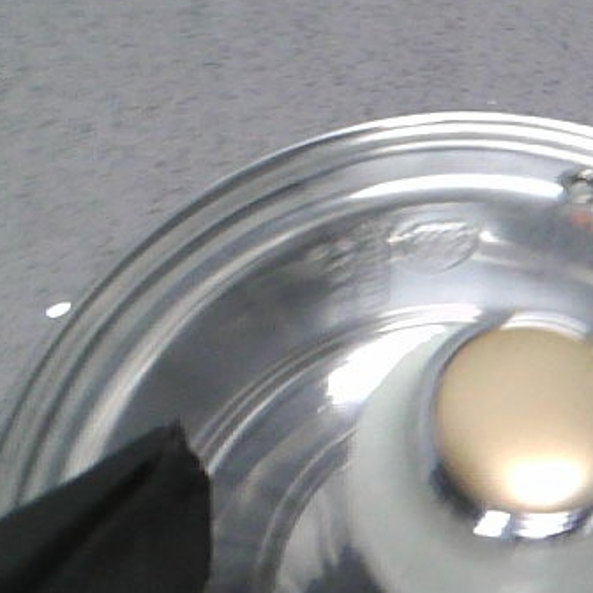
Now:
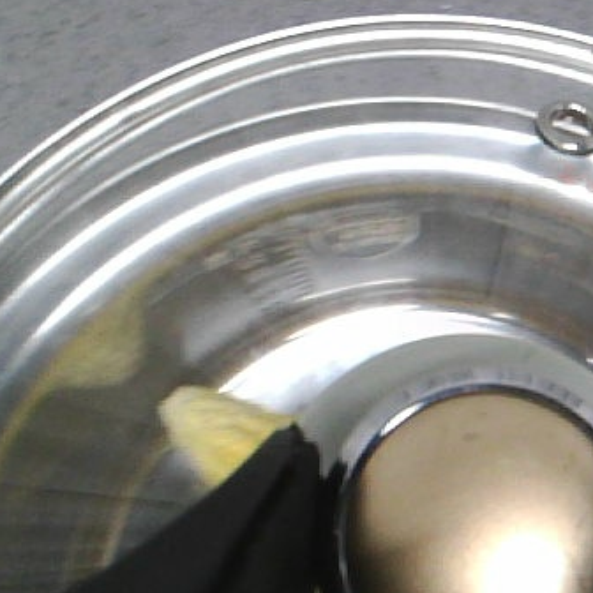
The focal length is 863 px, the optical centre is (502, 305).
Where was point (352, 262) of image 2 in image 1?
[428, 274]
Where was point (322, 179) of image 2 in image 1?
[418, 194]
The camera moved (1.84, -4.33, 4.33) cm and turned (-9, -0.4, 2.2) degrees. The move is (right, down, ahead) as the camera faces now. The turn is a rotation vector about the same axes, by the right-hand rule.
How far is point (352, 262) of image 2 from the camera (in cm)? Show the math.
Same point in image 1: (428, 274)
Lens distortion: small
Corrected for the turn = (428, 274) rotated by (9, 0.4, -2.2) degrees = (429, 139)
Parallax in y = 139 - 262 = -123 px
Pixels from centre = 139 - 305 = -166 px
Depth = (focal length * move down - pixels from centre * move ahead) / parallax = (863 * (-4.33) - (-166) * 4.33) / (-123) = (-3736.79 - (-718.78)) / (-123) = -3018.01 / (-123) = 24.5 cm
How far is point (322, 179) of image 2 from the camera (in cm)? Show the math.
Same point in image 1: (418, 194)
Lens distortion: small
Corrected for the turn = (418, 194) rotated by (9, 0.4, -2.2) degrees = (414, 56)
Parallax in y = 56 - 179 = -123 px
Pixels from centre = 56 - 305 = -249 px
Depth = (focal length * move down - pixels from centre * move ahead) / parallax = (863 * (-4.33) - (-249) * 4.33) / (-123) = (-3736.79 - (-1078.17)) / (-123) = -2658.62 / (-123) = 21.6 cm
